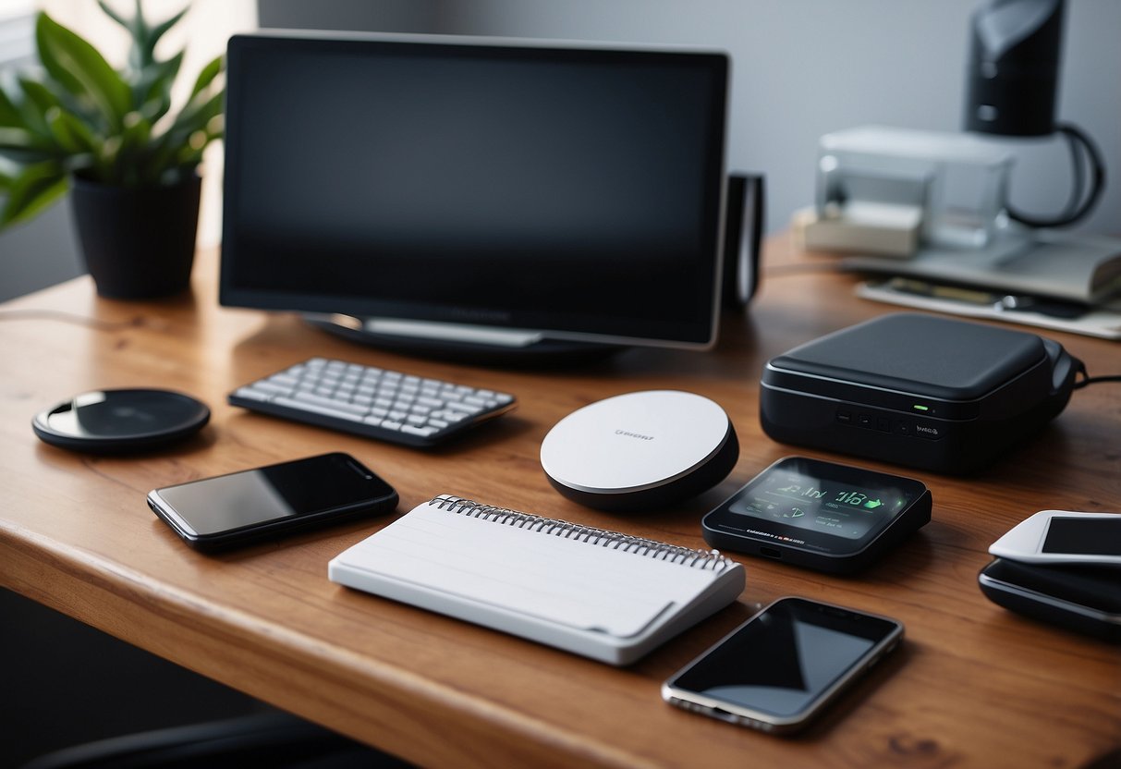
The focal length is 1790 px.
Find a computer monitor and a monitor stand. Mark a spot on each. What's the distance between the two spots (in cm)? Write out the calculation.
Computer monitor: pixel (475, 189), depth ≈ 123.1 cm
Monitor stand: pixel (461, 341), depth ≈ 123.3 cm
Offset in the image plane ≈ 10.5 cm
Depth offset = 123.3 − 123.1 = 0.2 cm
Straight-line distance = √(offset in the image plane² + depth offset²) = √(10.5² + 0.2²) = 10.5 cm
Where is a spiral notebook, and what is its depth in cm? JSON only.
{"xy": [540, 577], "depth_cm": 89.4}
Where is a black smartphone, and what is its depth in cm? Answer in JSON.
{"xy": [272, 501], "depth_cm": 98.4}
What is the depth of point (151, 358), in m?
1.248
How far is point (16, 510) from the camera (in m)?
1.000
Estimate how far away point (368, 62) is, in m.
1.236
